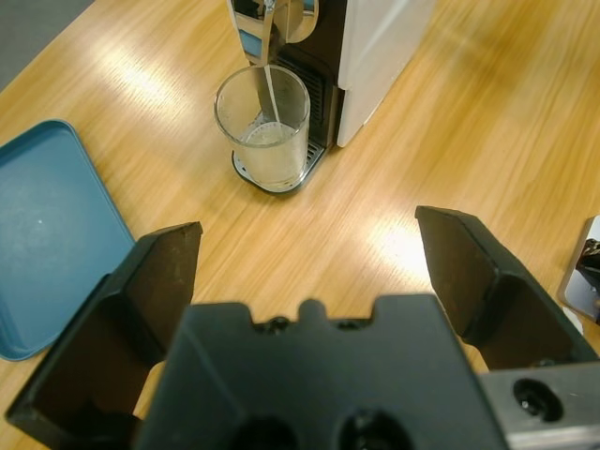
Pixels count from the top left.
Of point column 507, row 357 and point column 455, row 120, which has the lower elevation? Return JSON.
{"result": "point column 455, row 120"}

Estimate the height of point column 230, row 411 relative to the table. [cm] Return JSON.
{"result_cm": 25}

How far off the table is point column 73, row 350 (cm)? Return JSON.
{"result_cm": 23}

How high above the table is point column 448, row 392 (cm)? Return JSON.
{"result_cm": 24}

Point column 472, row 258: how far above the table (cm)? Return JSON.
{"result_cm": 21}

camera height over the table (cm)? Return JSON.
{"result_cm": 29}

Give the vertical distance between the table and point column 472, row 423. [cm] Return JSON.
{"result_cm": 25}

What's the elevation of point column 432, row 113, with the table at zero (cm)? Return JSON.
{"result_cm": 0}

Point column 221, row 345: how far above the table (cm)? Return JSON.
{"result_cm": 24}

